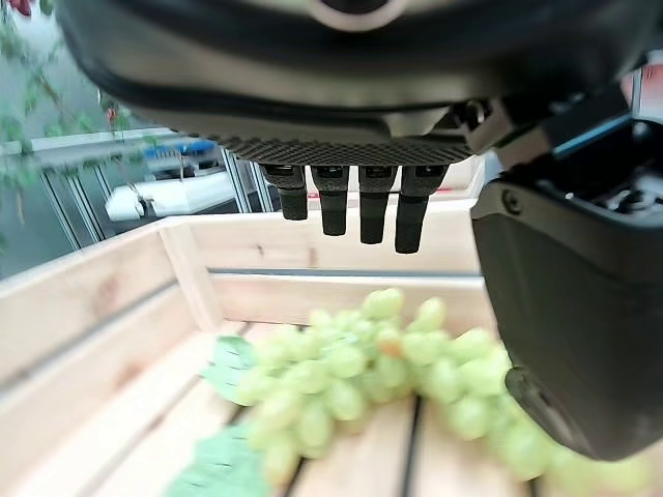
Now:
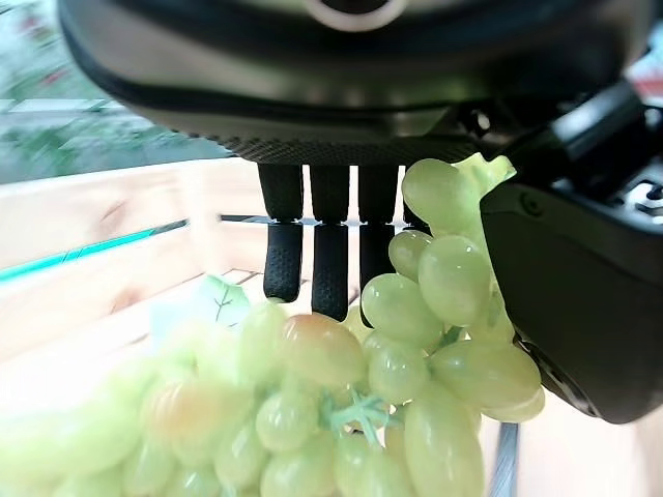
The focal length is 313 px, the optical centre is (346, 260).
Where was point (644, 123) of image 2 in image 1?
on the gripper
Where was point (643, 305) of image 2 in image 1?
on the gripper
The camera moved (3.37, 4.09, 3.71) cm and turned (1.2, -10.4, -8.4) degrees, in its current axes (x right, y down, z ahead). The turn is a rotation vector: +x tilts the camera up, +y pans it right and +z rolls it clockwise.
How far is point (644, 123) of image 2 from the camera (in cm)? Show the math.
In image 1: it moves with the camera, so can't triangulate
Depth ≈ 4.8 cm
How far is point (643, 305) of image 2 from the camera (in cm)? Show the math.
In image 1: it moves with the camera, so can't triangulate
Depth ≈ 4.8 cm
